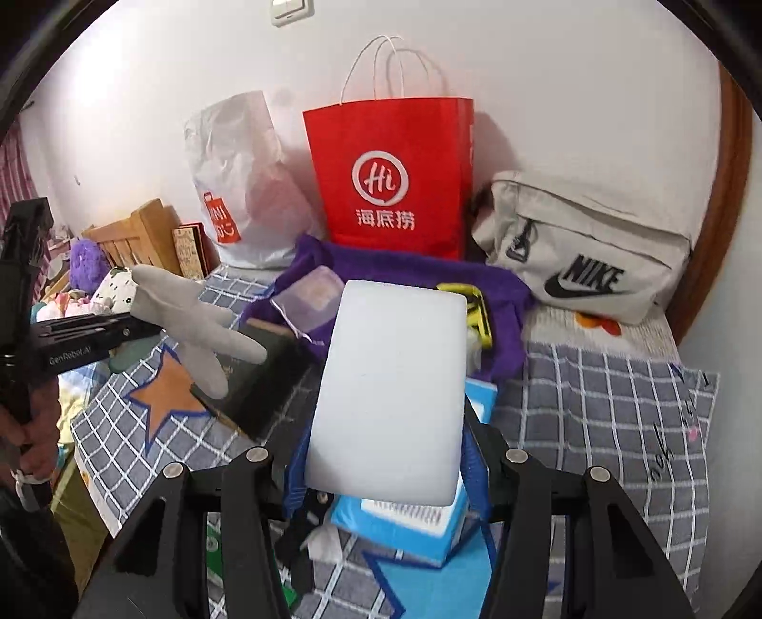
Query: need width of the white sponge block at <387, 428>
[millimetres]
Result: 50 mm
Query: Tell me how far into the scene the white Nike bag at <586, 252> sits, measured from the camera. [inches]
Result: 12.4 in
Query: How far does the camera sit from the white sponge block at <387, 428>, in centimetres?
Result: 9.3 cm
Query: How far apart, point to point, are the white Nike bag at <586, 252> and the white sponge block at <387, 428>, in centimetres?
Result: 36.8 cm
